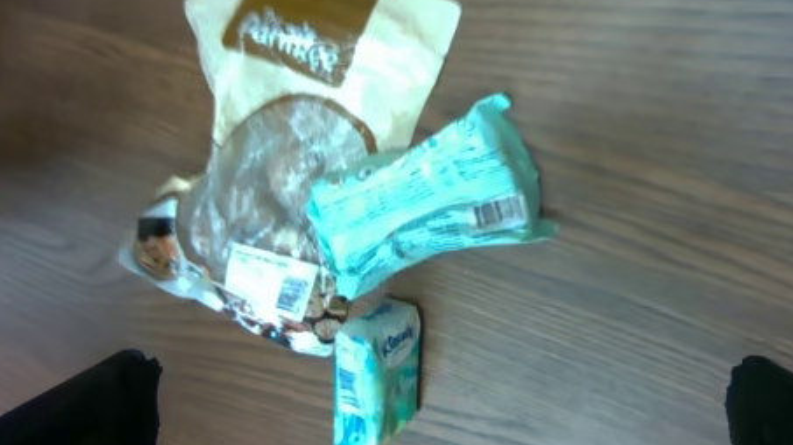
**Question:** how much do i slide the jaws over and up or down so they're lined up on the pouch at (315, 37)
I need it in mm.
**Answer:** Left: 75 mm and up: 13 mm.

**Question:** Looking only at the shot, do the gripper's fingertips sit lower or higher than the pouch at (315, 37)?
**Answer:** Lower.

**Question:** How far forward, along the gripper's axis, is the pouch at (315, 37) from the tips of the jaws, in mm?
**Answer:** 226 mm.

